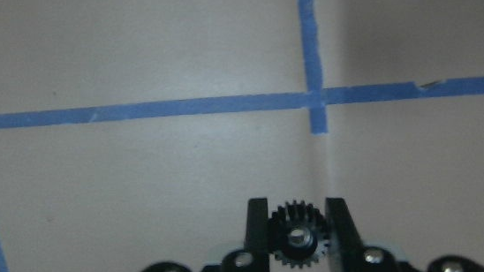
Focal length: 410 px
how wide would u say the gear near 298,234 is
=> Approx. 0.8 in
